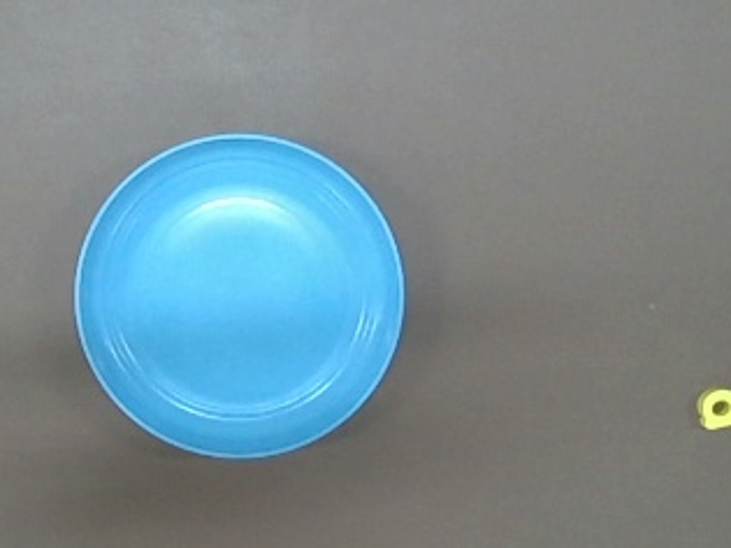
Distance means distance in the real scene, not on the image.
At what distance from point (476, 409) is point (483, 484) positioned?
0.050 meters

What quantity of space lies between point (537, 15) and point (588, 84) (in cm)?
5.3

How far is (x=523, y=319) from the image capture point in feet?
1.946

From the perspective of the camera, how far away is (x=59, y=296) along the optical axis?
542mm

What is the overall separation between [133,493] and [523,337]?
0.269m

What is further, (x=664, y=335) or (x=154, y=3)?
(x=664, y=335)

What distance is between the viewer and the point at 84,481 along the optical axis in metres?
0.559

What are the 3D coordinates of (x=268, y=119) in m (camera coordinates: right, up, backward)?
(-0.061, 0.095, -0.550)

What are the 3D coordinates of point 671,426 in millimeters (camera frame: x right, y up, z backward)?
(196, -99, -619)

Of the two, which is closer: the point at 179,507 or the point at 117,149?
the point at 117,149

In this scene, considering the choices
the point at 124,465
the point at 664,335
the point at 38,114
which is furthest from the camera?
the point at 664,335

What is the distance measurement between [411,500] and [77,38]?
0.361 meters

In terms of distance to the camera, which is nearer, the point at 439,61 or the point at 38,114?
the point at 38,114

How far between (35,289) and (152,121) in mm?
127

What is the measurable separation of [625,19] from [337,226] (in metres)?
0.217

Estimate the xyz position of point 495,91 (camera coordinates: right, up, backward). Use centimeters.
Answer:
(7.8, 11.2, -57.2)

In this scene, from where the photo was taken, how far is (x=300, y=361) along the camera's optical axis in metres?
0.567

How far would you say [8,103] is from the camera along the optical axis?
1.714 ft

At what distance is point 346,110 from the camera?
0.558m

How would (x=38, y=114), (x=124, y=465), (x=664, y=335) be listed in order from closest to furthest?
(x=38, y=114), (x=124, y=465), (x=664, y=335)

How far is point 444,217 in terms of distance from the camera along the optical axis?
576 millimetres

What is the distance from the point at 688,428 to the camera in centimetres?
62.1

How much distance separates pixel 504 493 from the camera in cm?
60.6
